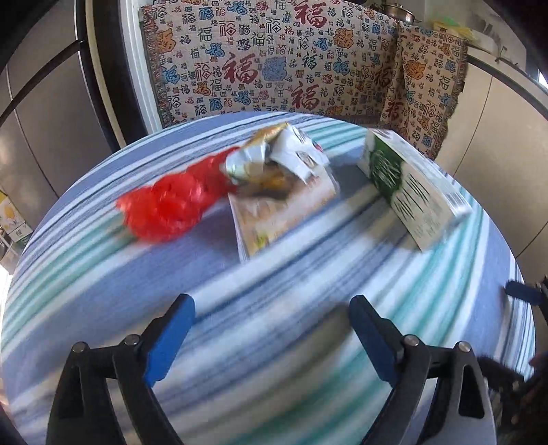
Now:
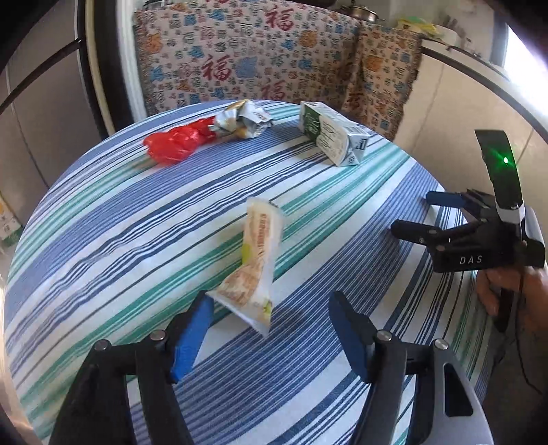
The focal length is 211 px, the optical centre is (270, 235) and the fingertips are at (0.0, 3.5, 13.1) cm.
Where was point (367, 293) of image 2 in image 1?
out of view
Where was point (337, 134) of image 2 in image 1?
[432, 203]
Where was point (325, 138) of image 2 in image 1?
[409, 201]
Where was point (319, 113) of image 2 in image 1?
[402, 158]
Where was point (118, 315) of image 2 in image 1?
out of view
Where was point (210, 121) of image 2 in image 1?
[223, 160]
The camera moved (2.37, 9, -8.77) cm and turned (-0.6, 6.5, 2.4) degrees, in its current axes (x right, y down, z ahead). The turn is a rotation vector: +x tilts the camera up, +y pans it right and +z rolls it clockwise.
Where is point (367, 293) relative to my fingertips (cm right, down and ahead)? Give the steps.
In image 1: out of view, so can't triangulate
Depth by eye: about 14.1 cm
Right of the camera: about 7.2 cm
Down from the camera: about 4.3 cm
Offset = (right, down, depth) - fingertips = (7.2, 4.3, 14.1) - (0.0, 3.5, 13.1) = (7.2, 0.8, 1.0) cm
If I closed now, would that point be between the fingertips? no
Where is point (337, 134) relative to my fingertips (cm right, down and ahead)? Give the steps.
In image 1: (432, 203)
Lens distortion: too large to triangulate
Depth by eye: about 21.6 cm
Right of the camera: about 7.8 cm
Down from the camera: about -11.8 cm
Offset = (right, down, depth) - fingertips = (7.8, -11.8, 21.6) - (0.0, 3.5, 13.1) = (7.8, -15.3, 8.5) cm
If I closed now, would that point be between the fingertips? no
